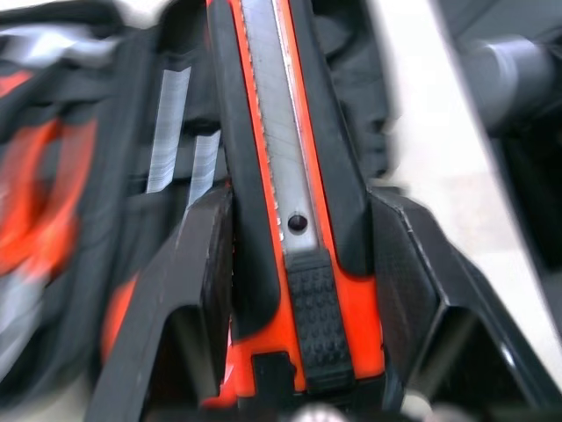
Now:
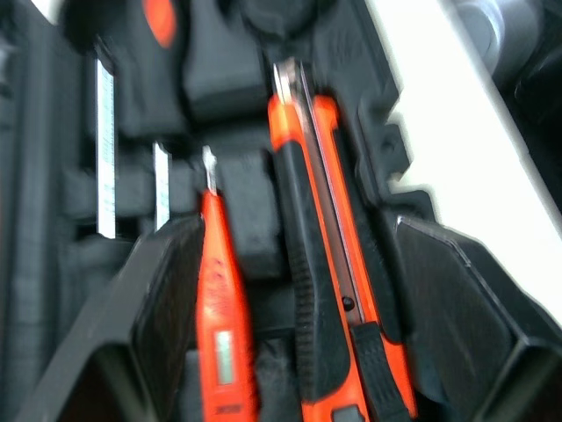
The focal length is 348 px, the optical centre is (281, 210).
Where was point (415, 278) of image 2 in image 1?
on the gripper
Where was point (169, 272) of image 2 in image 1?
on the gripper
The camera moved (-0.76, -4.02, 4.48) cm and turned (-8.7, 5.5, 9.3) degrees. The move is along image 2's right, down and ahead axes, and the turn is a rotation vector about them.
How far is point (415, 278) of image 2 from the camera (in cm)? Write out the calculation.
In image 1: it moves with the camera, so can't triangulate
Depth by eye ≈ 9.0 cm
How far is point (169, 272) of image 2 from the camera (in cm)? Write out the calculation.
In image 1: it moves with the camera, so can't triangulate
Depth by eye ≈ 6.9 cm
